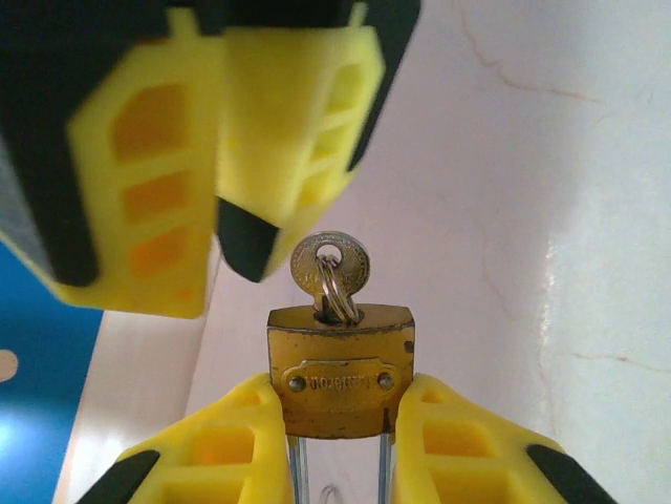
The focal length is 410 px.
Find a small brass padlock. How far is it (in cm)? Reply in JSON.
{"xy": [341, 356], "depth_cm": 8.1}
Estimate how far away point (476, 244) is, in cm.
23.8
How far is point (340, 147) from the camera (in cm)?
8.8
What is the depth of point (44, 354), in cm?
48.1
